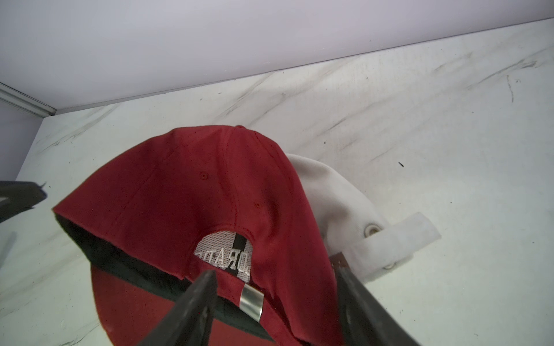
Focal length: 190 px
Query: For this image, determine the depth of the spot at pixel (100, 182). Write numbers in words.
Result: Thirteen centimetres.
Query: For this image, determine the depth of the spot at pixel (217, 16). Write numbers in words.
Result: Thirty centimetres.
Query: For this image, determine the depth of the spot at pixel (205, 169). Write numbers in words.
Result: Seventeen centimetres.
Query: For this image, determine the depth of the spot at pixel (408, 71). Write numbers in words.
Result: Twenty-eight centimetres.
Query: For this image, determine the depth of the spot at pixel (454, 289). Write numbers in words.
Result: Twenty centimetres.
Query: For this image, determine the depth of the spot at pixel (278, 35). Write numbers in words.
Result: Thirty-one centimetres.
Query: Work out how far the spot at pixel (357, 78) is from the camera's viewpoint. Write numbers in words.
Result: Thirty centimetres.
